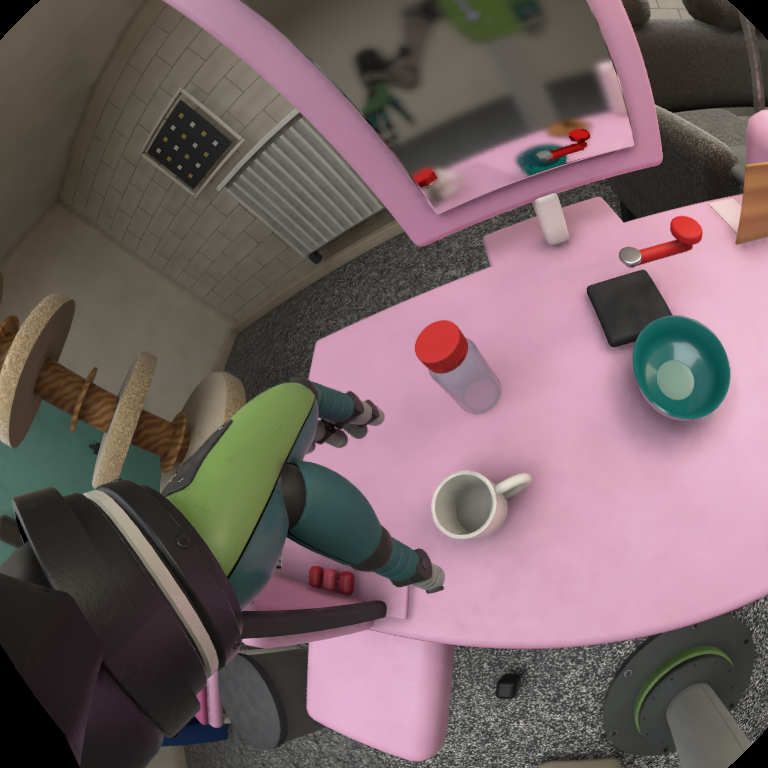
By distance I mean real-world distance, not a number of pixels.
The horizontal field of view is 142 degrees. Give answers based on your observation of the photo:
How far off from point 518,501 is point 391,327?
14.61 inches

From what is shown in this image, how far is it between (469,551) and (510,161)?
47.8 cm

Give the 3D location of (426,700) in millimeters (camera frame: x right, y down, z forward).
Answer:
(79, 586, 357)

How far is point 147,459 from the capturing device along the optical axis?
6.587 feet

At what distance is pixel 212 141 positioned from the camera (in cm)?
144.0

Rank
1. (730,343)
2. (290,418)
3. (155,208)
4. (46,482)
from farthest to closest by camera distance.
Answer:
1. (155,208)
2. (46,482)
3. (730,343)
4. (290,418)

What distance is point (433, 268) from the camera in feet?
5.845

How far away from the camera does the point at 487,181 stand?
1.091ft

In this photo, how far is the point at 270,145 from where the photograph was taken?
1.426 metres

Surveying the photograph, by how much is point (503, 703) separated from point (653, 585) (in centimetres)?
99.7

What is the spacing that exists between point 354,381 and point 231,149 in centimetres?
232.3

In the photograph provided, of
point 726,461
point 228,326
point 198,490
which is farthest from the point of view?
point 228,326

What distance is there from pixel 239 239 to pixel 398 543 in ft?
9.818

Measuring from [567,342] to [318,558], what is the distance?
46.7 centimetres

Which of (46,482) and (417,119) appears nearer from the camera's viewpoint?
(417,119)

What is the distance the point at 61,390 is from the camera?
77.8cm

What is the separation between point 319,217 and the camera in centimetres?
189.0

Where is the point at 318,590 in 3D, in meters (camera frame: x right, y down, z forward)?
(-0.095, 0.298, 0.374)

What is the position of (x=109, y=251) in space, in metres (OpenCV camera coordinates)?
(-2.878, -1.389, 2.140)

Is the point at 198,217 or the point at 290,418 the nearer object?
the point at 290,418

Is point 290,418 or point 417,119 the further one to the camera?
point 417,119

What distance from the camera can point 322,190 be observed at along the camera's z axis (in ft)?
5.591

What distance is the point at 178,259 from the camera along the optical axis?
2554mm
